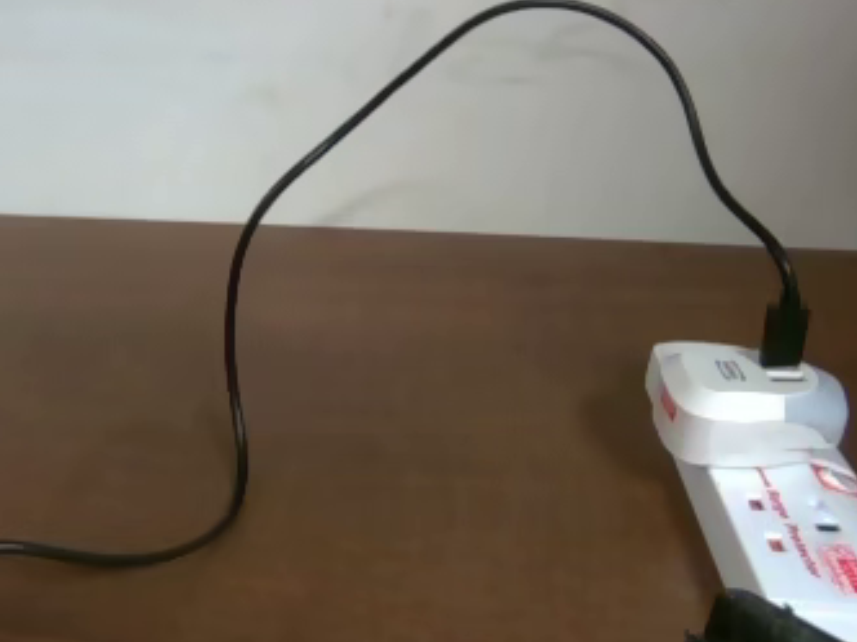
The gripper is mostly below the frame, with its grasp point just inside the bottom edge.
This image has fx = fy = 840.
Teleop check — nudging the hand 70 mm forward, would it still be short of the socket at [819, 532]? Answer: yes
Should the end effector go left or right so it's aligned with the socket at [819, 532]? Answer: right
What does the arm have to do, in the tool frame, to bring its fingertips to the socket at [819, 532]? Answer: 184 mm right, 123 mm down, 170 mm forward
